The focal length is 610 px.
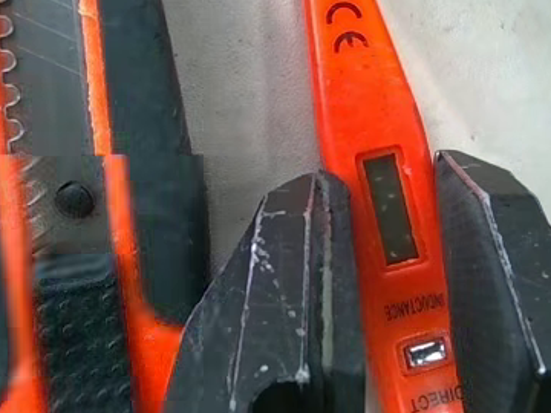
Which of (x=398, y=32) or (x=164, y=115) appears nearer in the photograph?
(x=164, y=115)

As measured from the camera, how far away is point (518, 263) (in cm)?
6.5

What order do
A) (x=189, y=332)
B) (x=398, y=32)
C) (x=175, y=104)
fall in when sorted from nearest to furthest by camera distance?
(x=189, y=332) → (x=175, y=104) → (x=398, y=32)

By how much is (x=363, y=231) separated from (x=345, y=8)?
3.6 cm

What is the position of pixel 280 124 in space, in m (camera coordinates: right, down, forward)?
(0.001, -0.014, 0.106)

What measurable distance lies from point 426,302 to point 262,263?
0.122 ft

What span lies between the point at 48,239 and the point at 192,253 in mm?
18

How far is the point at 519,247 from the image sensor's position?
6.7 centimetres

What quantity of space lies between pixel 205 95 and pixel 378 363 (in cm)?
5.3

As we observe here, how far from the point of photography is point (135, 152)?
0.081 m

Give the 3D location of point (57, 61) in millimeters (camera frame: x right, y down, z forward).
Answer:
(-29, -19, 81)

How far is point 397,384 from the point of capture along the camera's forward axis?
0.316ft

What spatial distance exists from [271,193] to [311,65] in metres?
0.026

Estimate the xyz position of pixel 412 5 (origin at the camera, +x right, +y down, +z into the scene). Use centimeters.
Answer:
(2.5, -3.7, 10.8)

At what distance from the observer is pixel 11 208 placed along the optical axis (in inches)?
3.09

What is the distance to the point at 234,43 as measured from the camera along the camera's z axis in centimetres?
10.4

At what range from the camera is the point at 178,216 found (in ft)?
0.268

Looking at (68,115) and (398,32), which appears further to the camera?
(398,32)

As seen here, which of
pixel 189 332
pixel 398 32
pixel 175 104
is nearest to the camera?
pixel 189 332

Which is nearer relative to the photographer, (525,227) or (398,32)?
(525,227)

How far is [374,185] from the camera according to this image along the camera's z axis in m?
0.095

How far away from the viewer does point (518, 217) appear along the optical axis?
7.0cm

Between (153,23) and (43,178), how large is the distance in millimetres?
25
